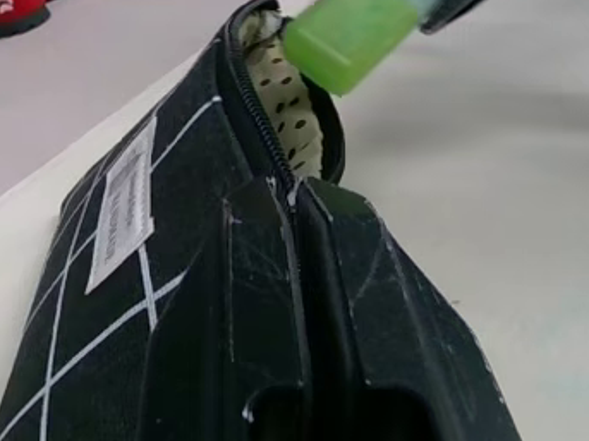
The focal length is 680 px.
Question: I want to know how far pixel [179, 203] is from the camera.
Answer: approx. 6.0in

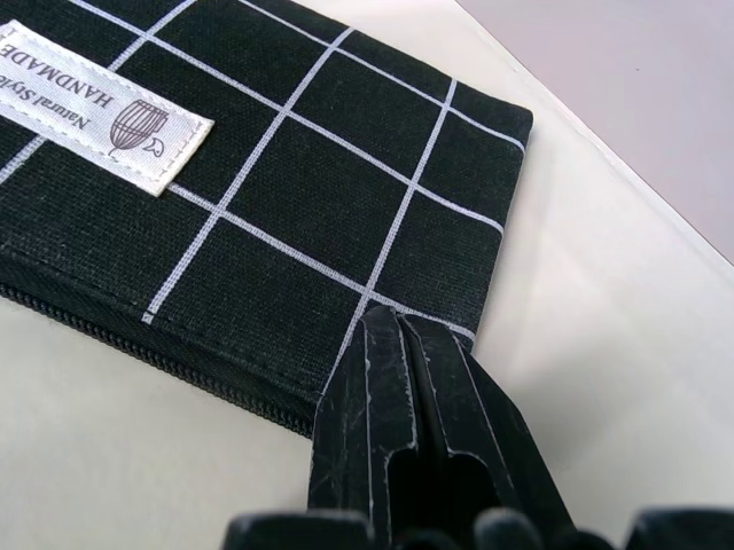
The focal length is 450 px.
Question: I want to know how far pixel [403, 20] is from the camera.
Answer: approx. 7.6in

